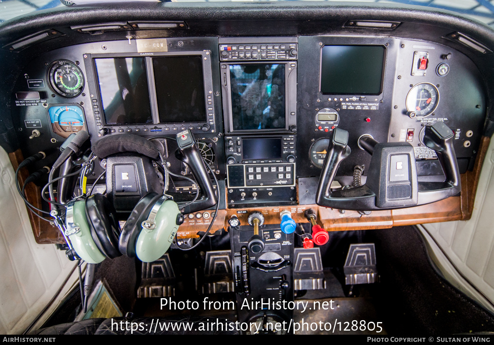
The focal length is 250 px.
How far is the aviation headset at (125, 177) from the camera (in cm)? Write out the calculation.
Edge pixels: (126, 133), (126, 256)
Physical span ≈ 16.9 cm
Apparent span = 256 - 133 = 123 px
Depth = focal length × physical span / apparent span = 250 × 16.9 / 123 = 34.3 cm
